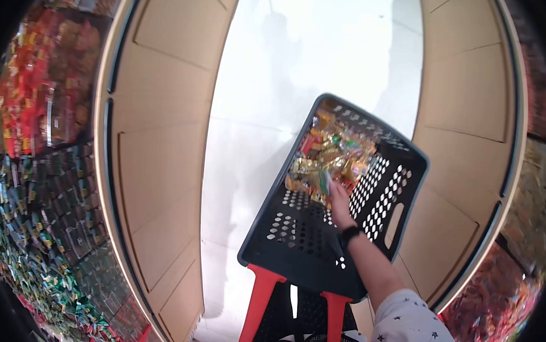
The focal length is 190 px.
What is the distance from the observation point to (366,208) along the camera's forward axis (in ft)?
2.143

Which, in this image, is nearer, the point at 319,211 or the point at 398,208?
the point at 398,208

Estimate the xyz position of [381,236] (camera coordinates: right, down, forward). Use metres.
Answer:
(0.334, 0.200, 0.503)

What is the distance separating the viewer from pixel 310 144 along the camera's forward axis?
822mm

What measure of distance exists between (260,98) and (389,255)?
0.854 m

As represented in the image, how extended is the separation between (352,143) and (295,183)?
30.2 centimetres

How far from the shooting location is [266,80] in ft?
2.898

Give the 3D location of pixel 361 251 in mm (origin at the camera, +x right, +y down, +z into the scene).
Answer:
(198, 180, 372)

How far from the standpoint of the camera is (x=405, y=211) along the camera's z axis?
0.437 metres

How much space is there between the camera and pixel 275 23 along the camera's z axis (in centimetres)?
79.9

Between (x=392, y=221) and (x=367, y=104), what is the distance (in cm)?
63.3

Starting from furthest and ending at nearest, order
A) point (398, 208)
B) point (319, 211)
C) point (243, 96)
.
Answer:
point (243, 96)
point (319, 211)
point (398, 208)

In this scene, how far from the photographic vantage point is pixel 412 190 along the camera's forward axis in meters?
0.441

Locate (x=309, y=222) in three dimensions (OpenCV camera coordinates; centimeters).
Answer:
(13.0, 18.3, 66.5)

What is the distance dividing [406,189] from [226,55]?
1.018m

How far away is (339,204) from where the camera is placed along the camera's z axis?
0.494m

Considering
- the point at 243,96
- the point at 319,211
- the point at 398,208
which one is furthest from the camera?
the point at 243,96

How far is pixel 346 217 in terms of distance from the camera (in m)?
0.453

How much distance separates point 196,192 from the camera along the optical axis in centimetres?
105.0

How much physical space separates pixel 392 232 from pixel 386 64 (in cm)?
84.2

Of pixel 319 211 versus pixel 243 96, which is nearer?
pixel 319 211

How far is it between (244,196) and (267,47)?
802mm
